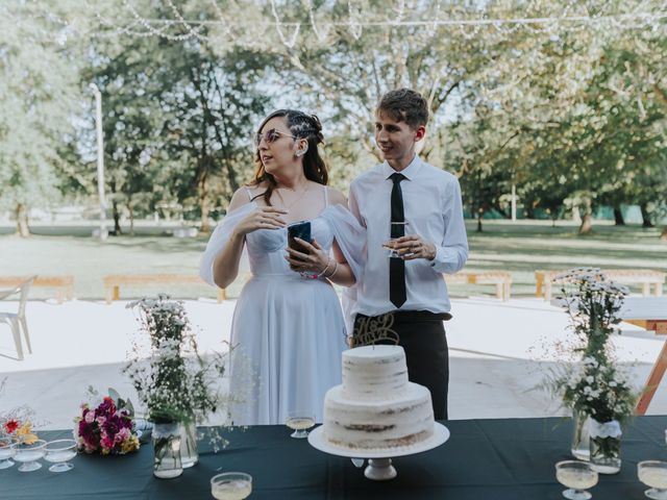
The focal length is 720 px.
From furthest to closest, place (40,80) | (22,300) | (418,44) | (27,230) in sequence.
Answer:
(27,230) → (40,80) → (418,44) → (22,300)

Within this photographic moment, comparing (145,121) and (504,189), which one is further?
(504,189)

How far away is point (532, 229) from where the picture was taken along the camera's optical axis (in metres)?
42.6

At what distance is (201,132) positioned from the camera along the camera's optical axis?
31.1 metres

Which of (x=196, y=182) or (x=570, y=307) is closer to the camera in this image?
(x=570, y=307)

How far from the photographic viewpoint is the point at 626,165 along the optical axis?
17.5 m

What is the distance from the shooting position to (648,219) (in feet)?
136

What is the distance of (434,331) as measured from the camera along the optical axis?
303cm

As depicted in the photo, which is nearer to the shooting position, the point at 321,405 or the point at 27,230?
the point at 321,405

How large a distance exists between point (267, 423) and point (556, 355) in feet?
4.20

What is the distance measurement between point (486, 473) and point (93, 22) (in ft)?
94.4

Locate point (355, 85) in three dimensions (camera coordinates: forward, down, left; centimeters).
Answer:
(2253, -516, -70)

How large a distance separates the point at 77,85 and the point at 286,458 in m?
31.1

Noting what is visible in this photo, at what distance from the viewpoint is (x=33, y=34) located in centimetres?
2633

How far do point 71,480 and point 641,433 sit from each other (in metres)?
1.79

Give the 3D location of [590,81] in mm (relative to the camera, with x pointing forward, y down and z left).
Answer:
(15977, -3753, -5728)

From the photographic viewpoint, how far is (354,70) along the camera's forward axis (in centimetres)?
2264

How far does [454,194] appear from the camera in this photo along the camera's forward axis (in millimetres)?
3104

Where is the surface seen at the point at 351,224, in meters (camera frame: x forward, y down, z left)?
(3.08, -0.11, -0.08)

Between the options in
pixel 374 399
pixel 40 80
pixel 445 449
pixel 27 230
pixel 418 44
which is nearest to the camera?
pixel 374 399

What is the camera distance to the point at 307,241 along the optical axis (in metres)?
2.77

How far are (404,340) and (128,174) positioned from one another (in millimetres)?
31304

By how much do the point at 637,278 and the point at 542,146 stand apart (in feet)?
27.9
